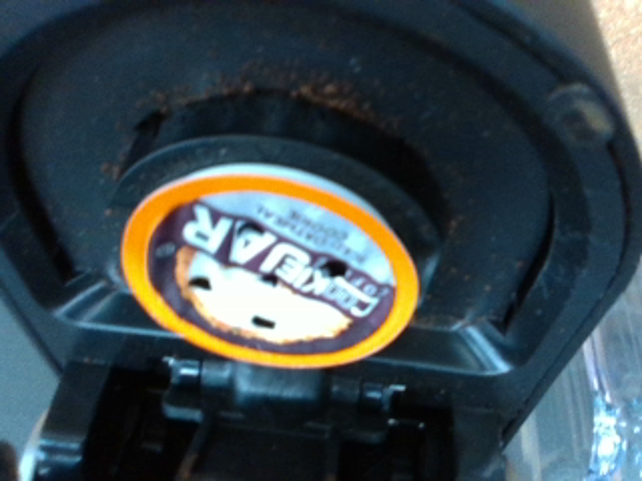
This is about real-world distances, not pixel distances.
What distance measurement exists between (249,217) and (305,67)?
2.5 centimetres

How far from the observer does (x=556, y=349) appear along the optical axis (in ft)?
0.399

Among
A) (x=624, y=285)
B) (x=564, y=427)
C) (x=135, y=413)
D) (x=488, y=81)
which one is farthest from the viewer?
(x=564, y=427)

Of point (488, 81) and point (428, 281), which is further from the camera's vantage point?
point (428, 281)

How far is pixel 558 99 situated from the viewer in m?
0.074

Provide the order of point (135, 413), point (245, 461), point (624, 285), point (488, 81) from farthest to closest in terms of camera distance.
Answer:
point (135, 413)
point (245, 461)
point (624, 285)
point (488, 81)

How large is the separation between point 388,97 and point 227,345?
0.196 feet

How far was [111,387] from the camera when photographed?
0.153 meters

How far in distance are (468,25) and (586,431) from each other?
150 millimetres

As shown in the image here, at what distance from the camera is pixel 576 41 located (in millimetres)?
73

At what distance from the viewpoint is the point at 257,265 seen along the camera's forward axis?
106 millimetres

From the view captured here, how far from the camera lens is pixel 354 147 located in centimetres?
8.9

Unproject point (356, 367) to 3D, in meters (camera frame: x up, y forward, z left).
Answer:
(-0.029, 0.139, -0.006)

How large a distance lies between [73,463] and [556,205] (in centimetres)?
12.0

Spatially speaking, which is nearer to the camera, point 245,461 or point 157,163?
point 157,163

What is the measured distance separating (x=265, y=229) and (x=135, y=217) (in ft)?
0.068

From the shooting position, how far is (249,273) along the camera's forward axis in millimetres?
107

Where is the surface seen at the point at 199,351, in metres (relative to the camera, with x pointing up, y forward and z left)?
(-0.026, 0.142, 0.030)

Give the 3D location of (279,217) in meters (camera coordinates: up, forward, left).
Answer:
(0.003, 0.097, 0.008)

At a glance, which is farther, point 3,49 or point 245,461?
point 245,461

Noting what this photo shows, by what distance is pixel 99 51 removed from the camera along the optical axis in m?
0.088

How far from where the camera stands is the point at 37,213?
4.65 inches

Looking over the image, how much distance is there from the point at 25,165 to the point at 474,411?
11.1cm
